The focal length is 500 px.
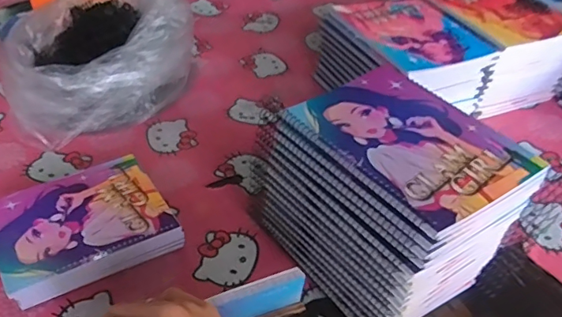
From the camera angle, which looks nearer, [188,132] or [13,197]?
[13,197]

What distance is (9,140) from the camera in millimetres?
723

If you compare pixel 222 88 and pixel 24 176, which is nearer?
pixel 24 176

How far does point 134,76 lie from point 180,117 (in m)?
0.112

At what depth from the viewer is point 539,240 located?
676 mm

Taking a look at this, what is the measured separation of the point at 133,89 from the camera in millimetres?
721

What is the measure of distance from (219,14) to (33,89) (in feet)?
1.633

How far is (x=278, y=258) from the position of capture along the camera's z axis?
23.52 inches

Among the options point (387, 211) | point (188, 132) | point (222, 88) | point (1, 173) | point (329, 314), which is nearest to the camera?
point (387, 211)

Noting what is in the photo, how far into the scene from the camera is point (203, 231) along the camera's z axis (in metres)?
0.616

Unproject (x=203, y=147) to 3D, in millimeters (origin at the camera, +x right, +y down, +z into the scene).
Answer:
(-120, -16, 754)

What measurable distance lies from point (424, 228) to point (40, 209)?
417 mm

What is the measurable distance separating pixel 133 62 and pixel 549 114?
0.655 metres

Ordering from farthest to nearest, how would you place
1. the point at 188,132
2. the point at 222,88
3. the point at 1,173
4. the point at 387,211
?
the point at 222,88, the point at 188,132, the point at 1,173, the point at 387,211

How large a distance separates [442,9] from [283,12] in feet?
1.162

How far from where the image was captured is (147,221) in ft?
1.819

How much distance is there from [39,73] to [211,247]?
344 mm

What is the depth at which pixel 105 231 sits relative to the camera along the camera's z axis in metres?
0.537

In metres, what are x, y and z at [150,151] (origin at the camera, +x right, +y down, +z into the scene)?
(-0.195, -0.011, 0.728)

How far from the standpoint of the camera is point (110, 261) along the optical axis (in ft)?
1.678

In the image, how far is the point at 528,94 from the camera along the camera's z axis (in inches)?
34.54

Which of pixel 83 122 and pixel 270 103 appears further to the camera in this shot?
pixel 270 103

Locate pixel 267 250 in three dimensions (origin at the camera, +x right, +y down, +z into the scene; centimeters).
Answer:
(-1.9, 11.3, 60.7)
